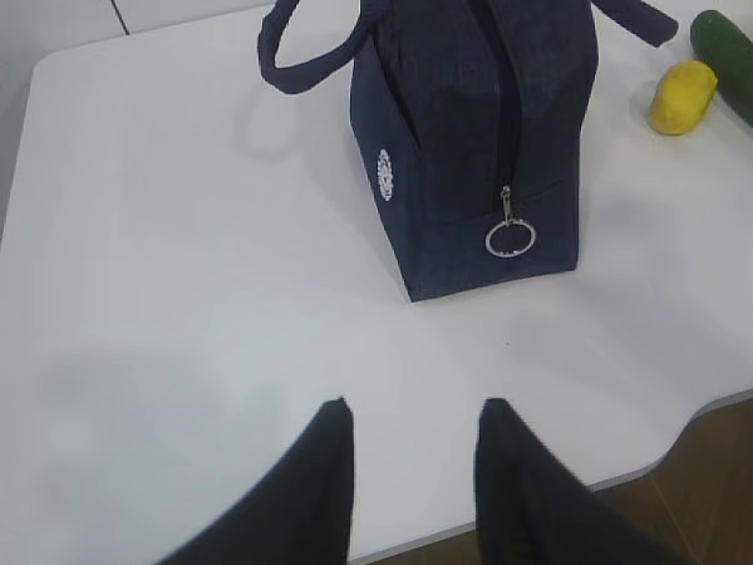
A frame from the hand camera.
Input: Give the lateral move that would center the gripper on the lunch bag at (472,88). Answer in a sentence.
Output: The arm's lateral step to align the jaws with the lunch bag at (472,88) is 3.0 centimeters right.
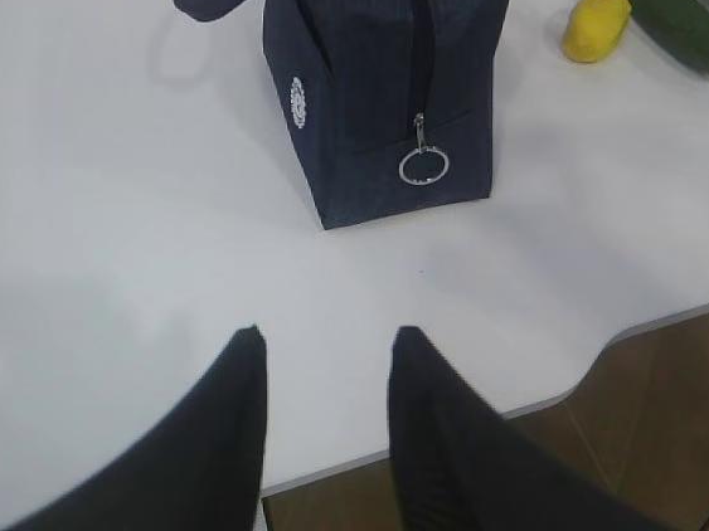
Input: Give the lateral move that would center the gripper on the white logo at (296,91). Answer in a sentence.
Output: The arm's lateral step to align the jaws with the white logo at (296,91) is 1.7 centimeters left.
